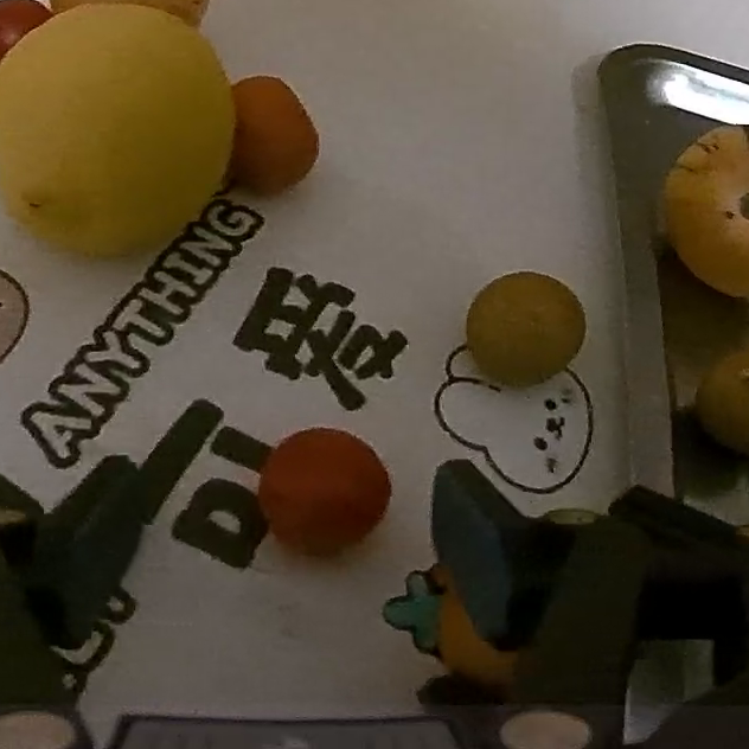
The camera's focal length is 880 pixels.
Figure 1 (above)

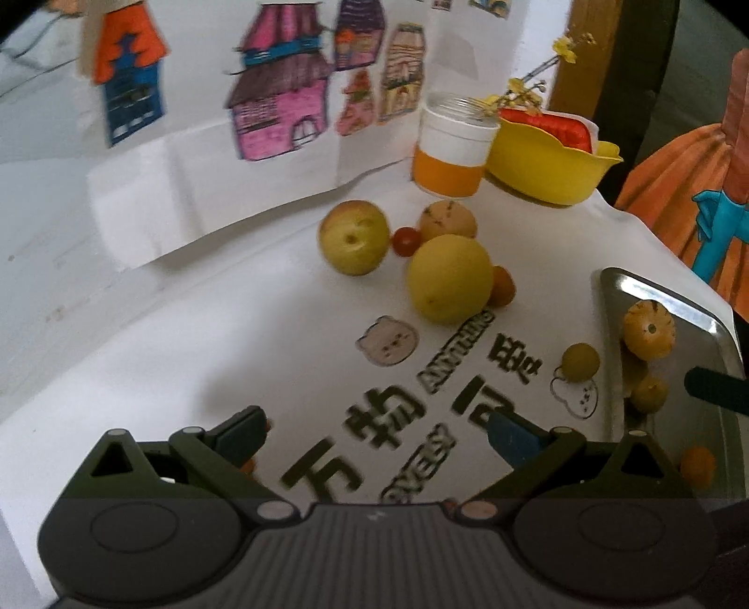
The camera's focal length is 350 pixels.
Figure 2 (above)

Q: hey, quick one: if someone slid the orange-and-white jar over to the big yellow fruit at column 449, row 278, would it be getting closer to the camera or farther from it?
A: closer
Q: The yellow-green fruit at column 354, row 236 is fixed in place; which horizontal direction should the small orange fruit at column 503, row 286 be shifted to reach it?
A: left
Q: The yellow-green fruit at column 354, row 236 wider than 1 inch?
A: yes
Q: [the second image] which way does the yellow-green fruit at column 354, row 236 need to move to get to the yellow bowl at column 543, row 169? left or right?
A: right
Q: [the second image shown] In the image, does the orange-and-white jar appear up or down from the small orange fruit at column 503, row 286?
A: up
